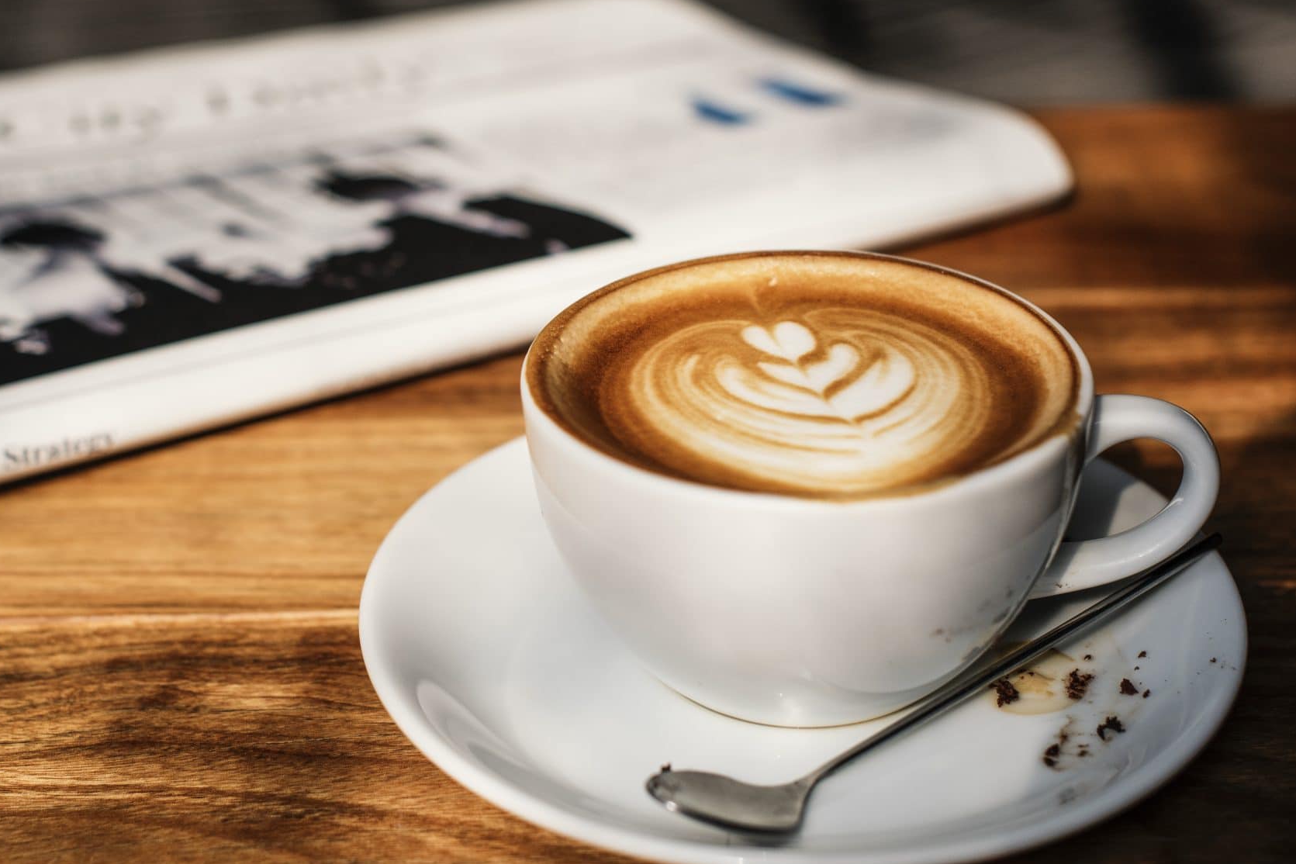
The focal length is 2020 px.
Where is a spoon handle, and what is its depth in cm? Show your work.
Position in the image: (1022, 653)
Edges: (800, 784), (1221, 537)
Size in the image = √((1221 − 800)² + (784 − 537)²) = 488 px
Actual size ≈ 8.3 cm
Distance = focal length × actual size / size in the image = 2020 × 8.3 / 488 = 34.4 cm
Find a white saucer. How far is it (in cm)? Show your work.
Position in the image: (616, 726)
Edges: (367, 661), (1207, 738)
Size in the image = √((1207 − 367)² + (738 − 661)²) = 844 px
Actual size ≈ 14.0 cm
Distance = focal length × actual size / size in the image = 2020 × 14.0 / 844 = 33.5 cm
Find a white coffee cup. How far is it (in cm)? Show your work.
Position in the image: (845, 560)
Edges: (589, 589), (1208, 512)
Size in the image = √((1208 − 589)² + (589 − 512)²) = 624 px
Actual size ≈ 9.9 cm
Distance = focal length × actual size / size in the image = 2020 × 9.9 / 624 = 32.0 cm
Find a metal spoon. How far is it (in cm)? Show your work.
Position in the image: (980, 677)
Edges: (690, 816), (1218, 537)
Size in the image = √((1218 − 690)² + (816 − 537)²) = 597 px
Actual size ≈ 9.3 cm
Distance = focal length × actual size / size in the image = 2020 × 9.3 / 597 = 31.5 cm
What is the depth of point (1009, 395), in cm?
33.7
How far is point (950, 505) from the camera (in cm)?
30.7
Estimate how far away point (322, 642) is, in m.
0.38
